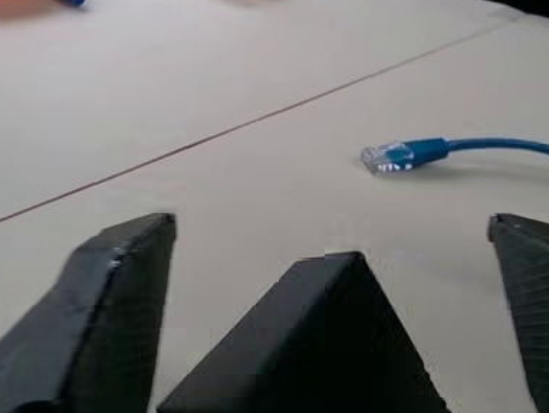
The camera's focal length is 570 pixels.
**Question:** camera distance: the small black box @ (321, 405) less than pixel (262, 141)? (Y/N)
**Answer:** Y

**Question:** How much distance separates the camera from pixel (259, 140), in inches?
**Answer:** 9.6 in, roughly.

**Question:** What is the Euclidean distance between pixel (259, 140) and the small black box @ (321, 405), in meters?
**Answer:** I get 0.161 m.

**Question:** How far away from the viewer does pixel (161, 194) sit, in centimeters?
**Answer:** Maybe 20.0 cm.

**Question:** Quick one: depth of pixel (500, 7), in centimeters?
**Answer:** Its depth is about 62.6 cm.

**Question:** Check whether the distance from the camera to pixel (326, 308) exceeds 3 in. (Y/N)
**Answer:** Y

